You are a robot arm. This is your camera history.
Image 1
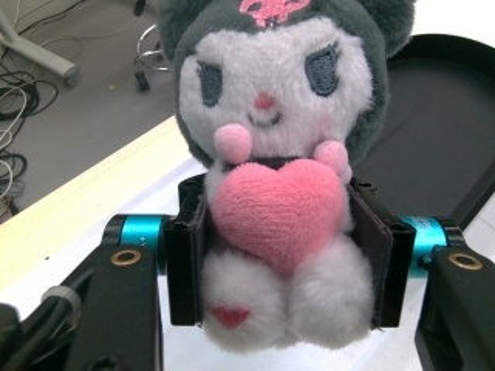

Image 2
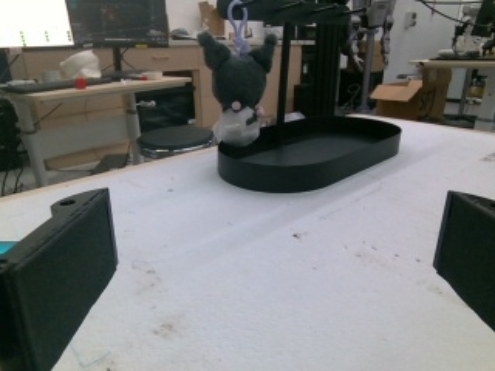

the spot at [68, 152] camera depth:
170.7 centimetres
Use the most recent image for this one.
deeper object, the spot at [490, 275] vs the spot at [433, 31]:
the spot at [433, 31]
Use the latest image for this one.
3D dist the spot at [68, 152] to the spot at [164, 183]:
158.4 centimetres
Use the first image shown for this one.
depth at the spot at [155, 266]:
6.8 centimetres
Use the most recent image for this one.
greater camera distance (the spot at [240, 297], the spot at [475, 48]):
the spot at [475, 48]
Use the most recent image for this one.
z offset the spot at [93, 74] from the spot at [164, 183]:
125.7 centimetres
